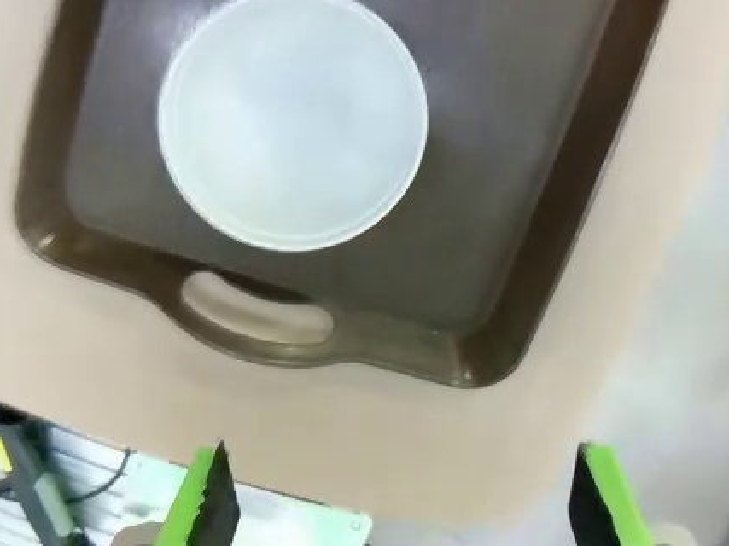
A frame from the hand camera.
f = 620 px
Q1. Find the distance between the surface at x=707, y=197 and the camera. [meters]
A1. About 1.227 m

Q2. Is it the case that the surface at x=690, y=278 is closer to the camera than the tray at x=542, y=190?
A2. No

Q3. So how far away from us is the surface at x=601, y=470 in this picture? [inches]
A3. About 4.5 in

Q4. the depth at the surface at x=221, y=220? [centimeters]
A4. About 26.7 cm

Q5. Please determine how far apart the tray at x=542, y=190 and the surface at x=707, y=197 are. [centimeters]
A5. About 113.7 cm

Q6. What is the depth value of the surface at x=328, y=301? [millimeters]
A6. About 338 mm

